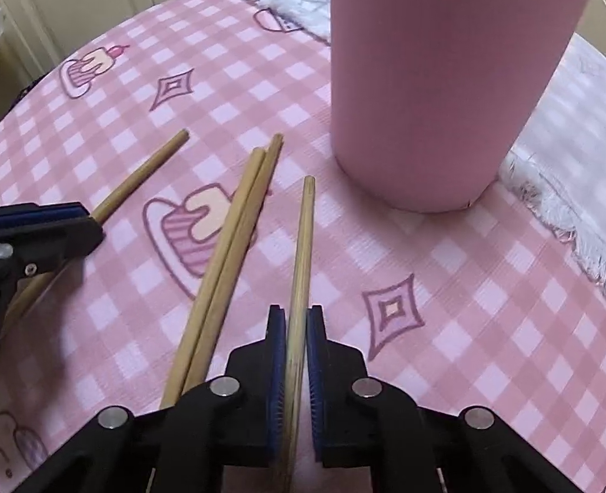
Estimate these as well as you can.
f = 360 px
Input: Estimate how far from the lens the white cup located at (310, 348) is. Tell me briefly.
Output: I can't find the white cup in this picture.
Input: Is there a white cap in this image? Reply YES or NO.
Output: NO
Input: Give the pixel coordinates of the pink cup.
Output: (446, 58)
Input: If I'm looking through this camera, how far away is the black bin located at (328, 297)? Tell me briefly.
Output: The camera can't see the black bin from here.
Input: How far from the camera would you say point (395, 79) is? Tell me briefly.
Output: Close to 0.093m.
